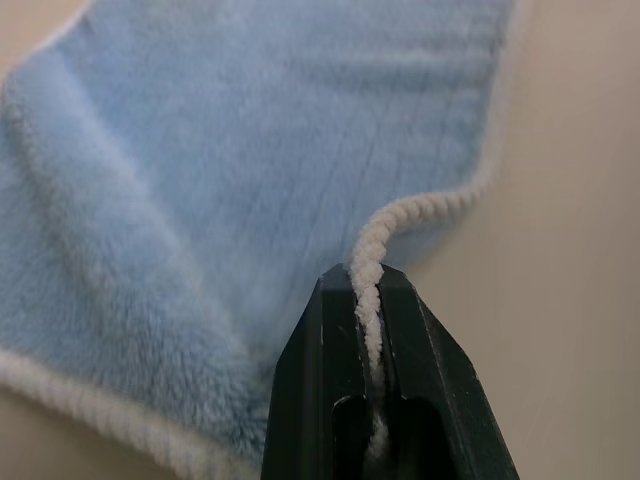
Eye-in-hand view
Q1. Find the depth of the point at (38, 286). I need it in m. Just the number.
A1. 0.108

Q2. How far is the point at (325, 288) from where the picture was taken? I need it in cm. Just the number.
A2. 7.3

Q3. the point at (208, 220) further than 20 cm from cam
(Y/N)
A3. N

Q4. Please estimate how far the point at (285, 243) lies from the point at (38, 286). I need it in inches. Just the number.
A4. 2.7

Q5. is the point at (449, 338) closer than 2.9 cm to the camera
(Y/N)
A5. N

